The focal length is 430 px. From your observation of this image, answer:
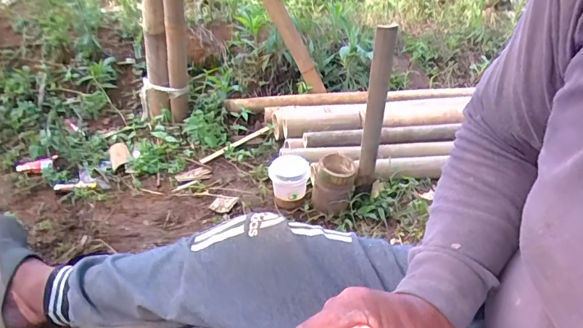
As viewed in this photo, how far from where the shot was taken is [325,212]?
917 millimetres

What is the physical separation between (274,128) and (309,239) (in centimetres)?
68.1

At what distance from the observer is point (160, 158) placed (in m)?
1.10

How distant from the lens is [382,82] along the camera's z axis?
79.7cm

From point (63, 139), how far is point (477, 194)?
1052 mm

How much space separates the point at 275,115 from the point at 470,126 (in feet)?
2.75

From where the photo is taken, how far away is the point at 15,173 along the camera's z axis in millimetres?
1049

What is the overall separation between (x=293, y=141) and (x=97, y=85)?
662 millimetres

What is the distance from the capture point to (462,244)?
13.15 inches

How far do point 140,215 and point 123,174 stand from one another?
16.1 centimetres

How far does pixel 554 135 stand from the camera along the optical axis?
254mm

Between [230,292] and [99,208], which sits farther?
[99,208]

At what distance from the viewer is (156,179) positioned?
3.435 ft

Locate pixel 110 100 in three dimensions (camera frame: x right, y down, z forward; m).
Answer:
(-0.555, -0.195, 1.304)

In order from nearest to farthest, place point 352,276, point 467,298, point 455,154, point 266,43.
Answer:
point 467,298
point 455,154
point 352,276
point 266,43

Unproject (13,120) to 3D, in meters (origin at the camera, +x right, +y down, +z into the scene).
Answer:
(-0.784, -0.124, 1.199)

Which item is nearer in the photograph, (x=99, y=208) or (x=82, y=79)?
(x=99, y=208)

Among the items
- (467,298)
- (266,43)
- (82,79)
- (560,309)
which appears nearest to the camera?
(560,309)

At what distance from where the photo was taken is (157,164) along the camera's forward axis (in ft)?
3.54

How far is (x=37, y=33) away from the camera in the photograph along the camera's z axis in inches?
54.44

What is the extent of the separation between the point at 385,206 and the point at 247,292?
54.4 cm

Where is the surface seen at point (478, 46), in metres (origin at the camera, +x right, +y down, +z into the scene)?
(0.704, -0.444, 1.602)

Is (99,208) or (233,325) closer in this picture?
(233,325)
